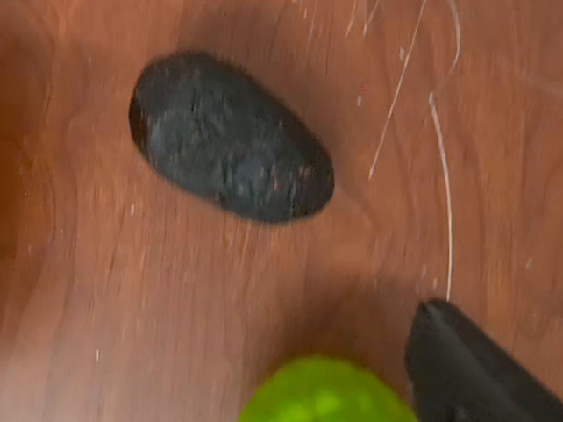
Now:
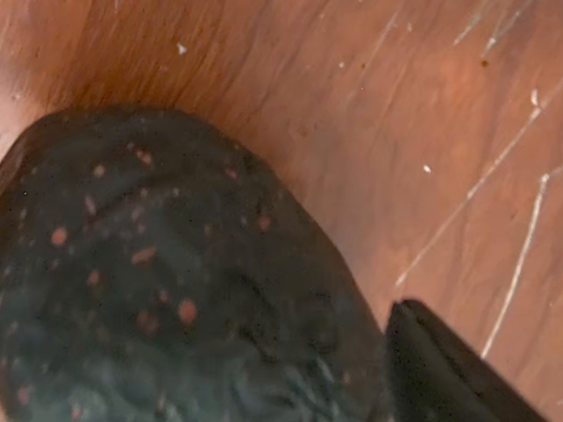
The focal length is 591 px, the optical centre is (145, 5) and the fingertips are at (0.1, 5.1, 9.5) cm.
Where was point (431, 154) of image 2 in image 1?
[358, 92]
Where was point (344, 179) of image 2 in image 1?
[316, 111]
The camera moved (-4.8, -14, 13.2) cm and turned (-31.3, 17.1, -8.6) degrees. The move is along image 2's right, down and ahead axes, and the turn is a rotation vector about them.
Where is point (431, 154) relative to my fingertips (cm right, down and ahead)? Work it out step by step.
In image 1: (358, 92)
Lens distortion: small
Without the rotation = (358, 92) rotated by (31.3, -17.1, 8.6) degrees = (186, -223)
Disparity in y = -223 − 154 = -377 px
Pixels from centre = -223 − 5 = -228 px
Depth = (focal length × move down − pixels from centre × move ahead) ÷ disparity = (591 × (-14) − (-228) × 13.2) ÷ (-377) = (-8274 − (-3009.6)) ÷ (-377) = -5264.4 ÷ (-377) = 14.0 cm
Right of the camera ≈ 6.8 cm
Down from the camera ≈ 3.3 cm
Offset = (right, down, depth) − fingertips = (6.8, 3.3, 14.0) − (0.1, 5.1, 9.5) = (6.7, -1.8, 4.5) cm
Between the fingers? no
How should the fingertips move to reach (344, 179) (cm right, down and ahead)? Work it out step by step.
In image 1: (316, 111)
Lens distortion: small
Without the rotation = (316, 111) rotated by (31.3, -17.1, 8.6) degrees = (142, -211)
Disparity in y = -211 − 179 = -390 px
Pixels from centre = -211 − 5 = -216 px
Depth = (focal length × move down − pixels from centre × move ahead) ÷ disparity = (591 × (-14) − (-216) × 13.2) ÷ (-390) = (-8274 − (-2851.2)) ÷ (-390) = -5422.8 ÷ (-390) = 13.9 cm
Right of the camera ≈ 4.7 cm
Down from the camera ≈ 3.8 cm
Offset = (right, down, depth) − fingertips = (4.7, 3.8, 13.9) − (0.1, 5.1, 9.5) = (4.6, -1.3, 4.4) cm
Between the fingers? no
